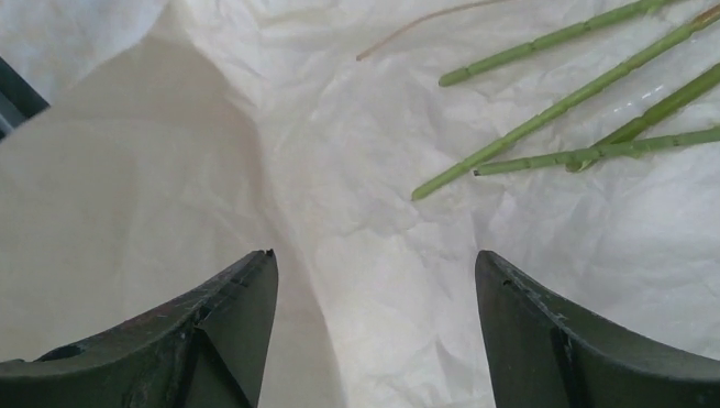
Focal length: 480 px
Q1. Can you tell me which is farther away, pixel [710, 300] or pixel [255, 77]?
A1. Pixel [255, 77]

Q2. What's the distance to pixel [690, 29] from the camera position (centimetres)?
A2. ~16.6 centimeters

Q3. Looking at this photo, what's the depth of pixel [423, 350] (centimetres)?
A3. ~22.5 centimeters

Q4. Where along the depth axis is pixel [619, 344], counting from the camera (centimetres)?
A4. ~7.6 centimeters

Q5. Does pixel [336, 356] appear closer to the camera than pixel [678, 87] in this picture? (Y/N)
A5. N

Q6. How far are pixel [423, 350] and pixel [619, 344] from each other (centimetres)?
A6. ~15.7 centimeters

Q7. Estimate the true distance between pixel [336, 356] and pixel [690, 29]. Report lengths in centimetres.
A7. ~21.4 centimeters

